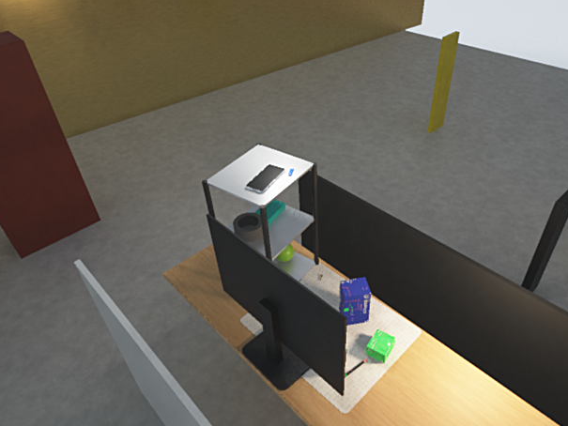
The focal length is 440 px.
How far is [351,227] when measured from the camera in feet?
6.60

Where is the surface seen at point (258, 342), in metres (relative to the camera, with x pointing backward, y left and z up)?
(-1.524, 0.086, -0.443)

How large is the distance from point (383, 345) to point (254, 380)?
34.14 inches

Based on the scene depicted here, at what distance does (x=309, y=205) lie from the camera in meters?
2.19

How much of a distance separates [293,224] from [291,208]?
0.10 m

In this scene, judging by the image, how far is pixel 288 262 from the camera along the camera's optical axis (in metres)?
1.81

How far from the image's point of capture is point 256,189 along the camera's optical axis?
1.40 metres

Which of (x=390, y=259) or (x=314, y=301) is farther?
(x=390, y=259)

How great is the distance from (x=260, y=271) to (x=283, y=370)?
1.269ft

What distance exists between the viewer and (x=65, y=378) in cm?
216.3

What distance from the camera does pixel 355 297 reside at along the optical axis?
147.2cm

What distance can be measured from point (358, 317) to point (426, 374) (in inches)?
11.28

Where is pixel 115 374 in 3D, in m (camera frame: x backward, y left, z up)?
(-2.159, 0.811, -0.779)

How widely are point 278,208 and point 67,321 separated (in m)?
1.50

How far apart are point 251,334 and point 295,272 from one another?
12.63 inches

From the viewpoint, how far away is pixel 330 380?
126.1cm

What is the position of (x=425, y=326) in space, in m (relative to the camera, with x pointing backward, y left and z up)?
(-1.932, -0.627, -0.500)

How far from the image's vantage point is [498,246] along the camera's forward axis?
8.686 feet

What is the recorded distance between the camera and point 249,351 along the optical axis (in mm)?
1498
